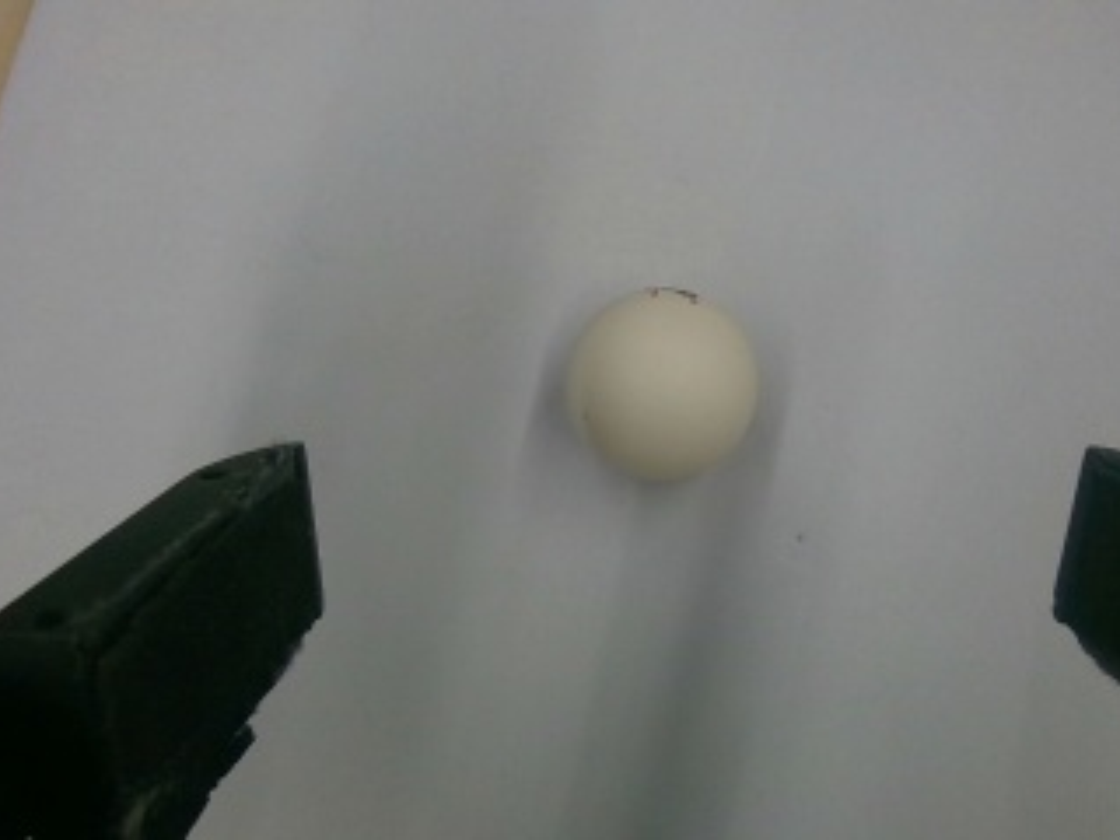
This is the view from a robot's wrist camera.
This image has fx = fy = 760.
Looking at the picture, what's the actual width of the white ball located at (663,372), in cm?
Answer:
3.8 cm
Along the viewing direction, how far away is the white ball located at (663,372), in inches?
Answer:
5.8 in
